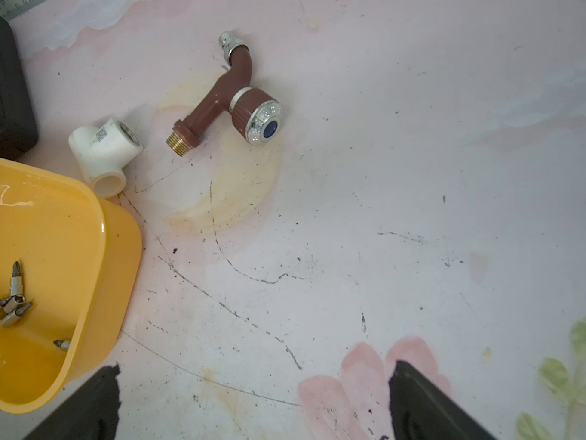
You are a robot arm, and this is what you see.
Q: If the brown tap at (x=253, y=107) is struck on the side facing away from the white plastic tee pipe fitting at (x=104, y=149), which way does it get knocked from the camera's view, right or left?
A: left
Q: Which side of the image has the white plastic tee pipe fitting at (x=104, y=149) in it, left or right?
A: left
